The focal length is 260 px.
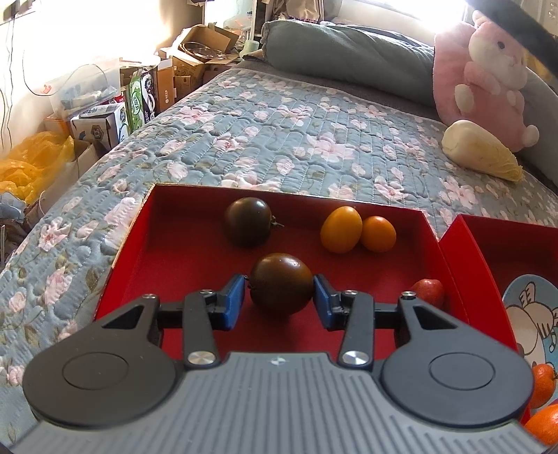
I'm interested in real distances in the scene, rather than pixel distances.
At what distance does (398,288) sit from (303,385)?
0.539 ft

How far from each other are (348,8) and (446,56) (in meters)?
1.795

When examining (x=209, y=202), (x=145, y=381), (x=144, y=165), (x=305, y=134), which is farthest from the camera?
(x=305, y=134)

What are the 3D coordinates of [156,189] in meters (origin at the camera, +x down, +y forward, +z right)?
(-0.025, 0.195, -0.100)

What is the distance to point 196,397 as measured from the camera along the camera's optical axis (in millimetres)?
47

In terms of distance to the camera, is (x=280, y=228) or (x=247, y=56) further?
(x=247, y=56)

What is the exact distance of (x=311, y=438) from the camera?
37 millimetres

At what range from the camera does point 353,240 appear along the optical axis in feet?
0.654

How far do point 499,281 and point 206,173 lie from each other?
334 millimetres

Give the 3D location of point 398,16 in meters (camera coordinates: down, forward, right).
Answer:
(-1.692, 1.512, 0.989)

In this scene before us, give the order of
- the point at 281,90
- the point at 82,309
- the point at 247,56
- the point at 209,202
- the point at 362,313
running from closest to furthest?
the point at 362,313 < the point at 82,309 < the point at 209,202 < the point at 281,90 < the point at 247,56

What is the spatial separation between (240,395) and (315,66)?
2.170 ft

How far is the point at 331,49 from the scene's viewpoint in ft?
1.729

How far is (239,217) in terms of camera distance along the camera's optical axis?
18.5cm

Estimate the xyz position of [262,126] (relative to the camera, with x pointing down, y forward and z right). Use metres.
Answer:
(-0.130, 0.350, -0.024)

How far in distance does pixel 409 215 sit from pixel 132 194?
0.262 m

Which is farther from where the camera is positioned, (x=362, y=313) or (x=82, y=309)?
(x=82, y=309)

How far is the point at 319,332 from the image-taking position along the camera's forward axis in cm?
15.8

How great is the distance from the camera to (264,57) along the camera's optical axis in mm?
591

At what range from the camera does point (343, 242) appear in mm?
198

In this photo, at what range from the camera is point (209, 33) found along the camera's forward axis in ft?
5.037

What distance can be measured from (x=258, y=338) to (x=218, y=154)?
0.692 ft

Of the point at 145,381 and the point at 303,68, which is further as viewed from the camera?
the point at 303,68
